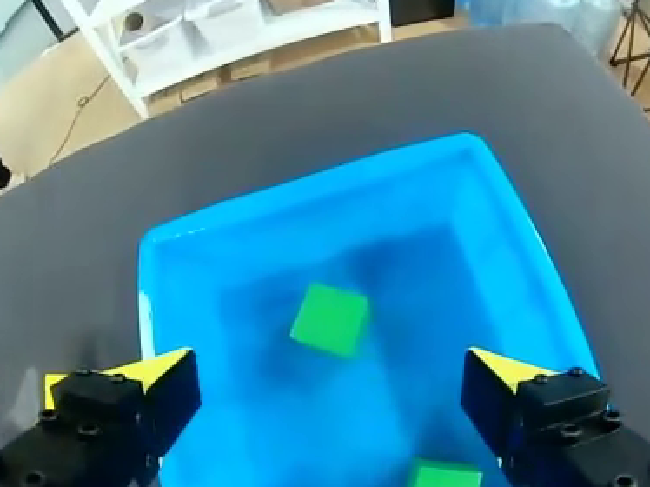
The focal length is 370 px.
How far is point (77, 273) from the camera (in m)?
0.242
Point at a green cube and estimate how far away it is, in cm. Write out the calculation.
Location: (329, 320)
Endpoints: (299, 308), (362, 329)
Apparent span = √((362 − 299)² + (329 − 308)²) = 66 px
Real span ≈ 3.1 cm
Depth = focal length × real span / apparent span = 370 × 3.1 / 66 = 17.4 cm
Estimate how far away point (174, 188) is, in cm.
26.4
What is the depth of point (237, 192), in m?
0.253
